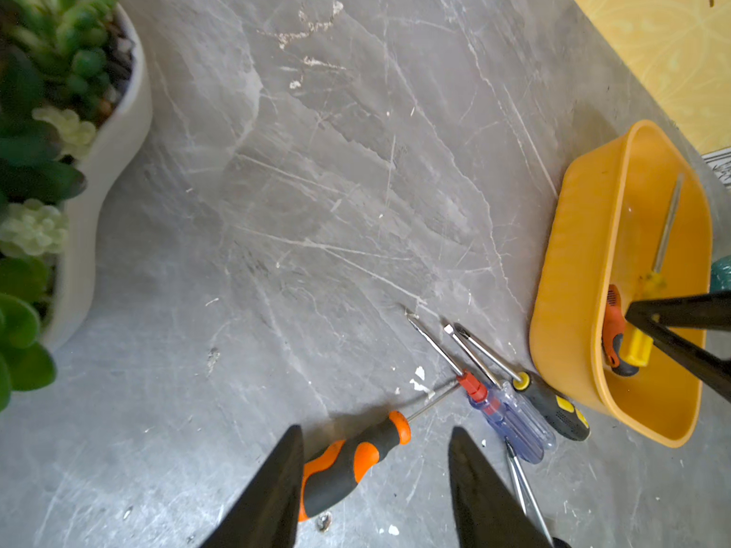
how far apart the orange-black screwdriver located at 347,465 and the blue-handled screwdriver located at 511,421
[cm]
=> 14.0 cm
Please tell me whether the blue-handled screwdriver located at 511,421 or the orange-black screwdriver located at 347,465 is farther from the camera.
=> the blue-handled screwdriver
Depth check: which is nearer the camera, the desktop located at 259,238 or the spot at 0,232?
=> the spot at 0,232
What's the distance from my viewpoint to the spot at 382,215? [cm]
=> 22.4 cm
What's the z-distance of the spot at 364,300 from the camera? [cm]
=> 21.4 cm
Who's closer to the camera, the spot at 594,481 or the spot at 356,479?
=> the spot at 356,479
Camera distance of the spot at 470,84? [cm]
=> 27.1 cm
